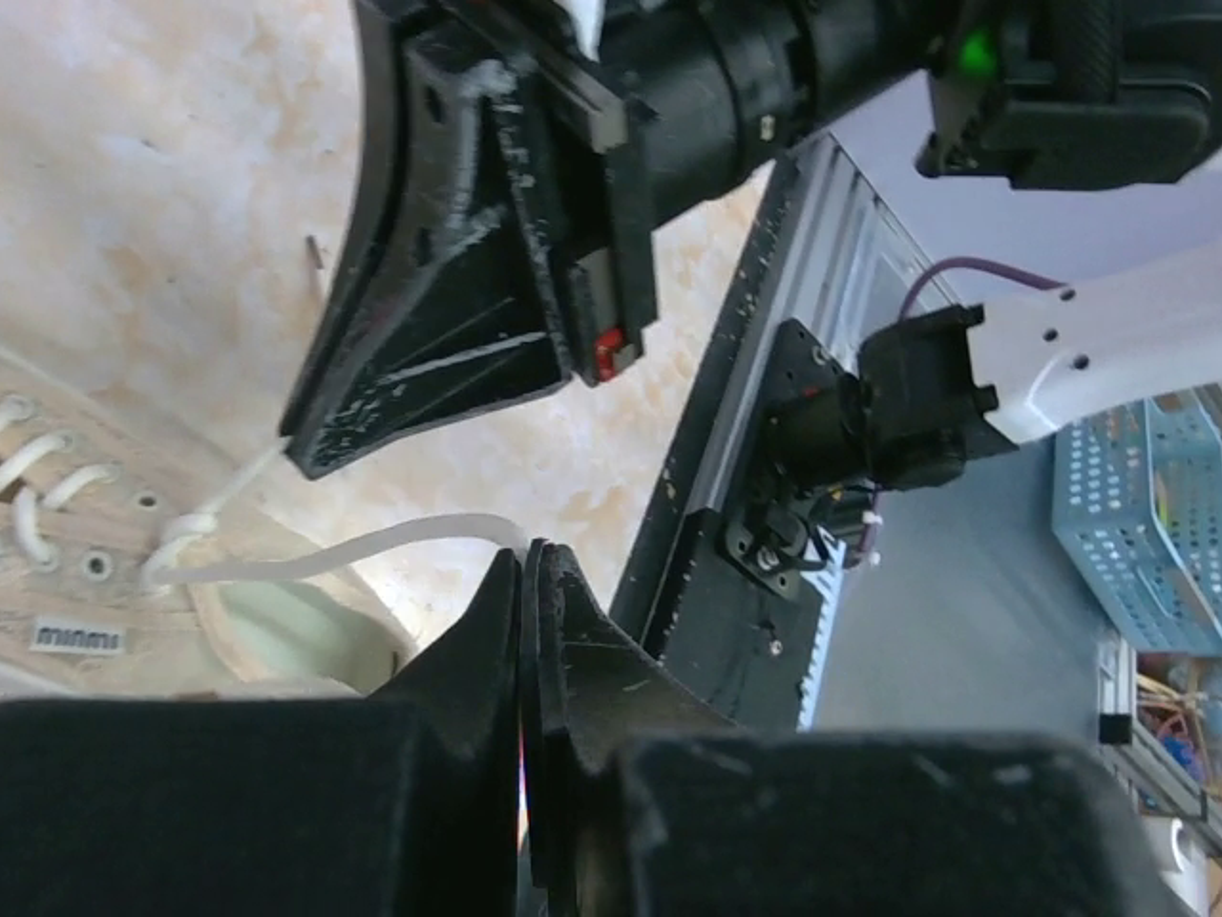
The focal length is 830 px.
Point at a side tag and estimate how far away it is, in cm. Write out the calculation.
Location: (77, 635)
Edge pixels: (31, 633), (126, 645)
Span in pixels = √((126 - 31)² + (645 - 633)²) = 96 px
Physical span ≈ 2.6 cm
Distance from the camera = focal length · physical span / span in pixels = 830 · 2.6 / 96 = 22.5 cm
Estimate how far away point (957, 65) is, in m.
0.209
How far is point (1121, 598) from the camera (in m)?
0.777
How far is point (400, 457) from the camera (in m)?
0.382
